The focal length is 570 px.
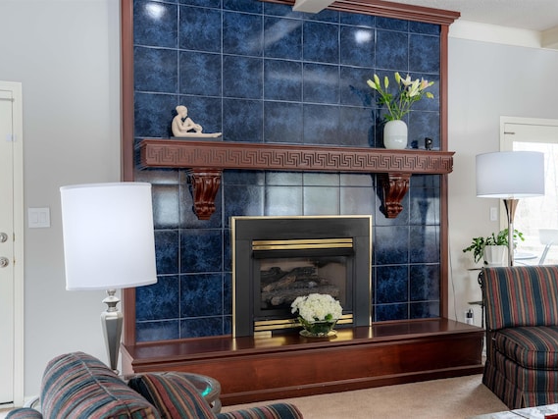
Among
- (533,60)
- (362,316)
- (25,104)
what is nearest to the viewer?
(25,104)

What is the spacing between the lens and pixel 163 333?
12.2 ft

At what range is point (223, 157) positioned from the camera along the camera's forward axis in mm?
3602

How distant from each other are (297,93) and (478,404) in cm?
236

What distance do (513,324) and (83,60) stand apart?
124 inches

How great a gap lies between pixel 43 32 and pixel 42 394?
8.99 feet

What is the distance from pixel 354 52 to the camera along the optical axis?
13.8 ft

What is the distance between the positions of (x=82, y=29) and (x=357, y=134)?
2.01 metres

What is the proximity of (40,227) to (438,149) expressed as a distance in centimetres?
295

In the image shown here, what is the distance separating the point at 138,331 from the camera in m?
3.66

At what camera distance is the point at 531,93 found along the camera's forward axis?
491cm

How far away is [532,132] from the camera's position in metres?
4.91

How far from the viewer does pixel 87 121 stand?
3.63 metres

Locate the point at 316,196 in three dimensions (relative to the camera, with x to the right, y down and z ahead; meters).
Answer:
(0.27, -0.09, 4.07)

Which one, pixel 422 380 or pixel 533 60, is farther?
pixel 533 60

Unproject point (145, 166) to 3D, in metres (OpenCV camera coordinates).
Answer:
(-0.82, -0.27, 3.50)

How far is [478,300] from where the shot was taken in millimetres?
4661

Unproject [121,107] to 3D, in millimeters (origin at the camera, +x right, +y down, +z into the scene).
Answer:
(-1021, -660, 3678)

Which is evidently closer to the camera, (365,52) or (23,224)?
(23,224)

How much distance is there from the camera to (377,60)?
426 cm

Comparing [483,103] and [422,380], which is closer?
[422,380]

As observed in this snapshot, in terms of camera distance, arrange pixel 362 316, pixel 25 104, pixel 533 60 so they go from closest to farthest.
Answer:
pixel 25 104 → pixel 362 316 → pixel 533 60

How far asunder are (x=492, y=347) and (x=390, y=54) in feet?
7.37
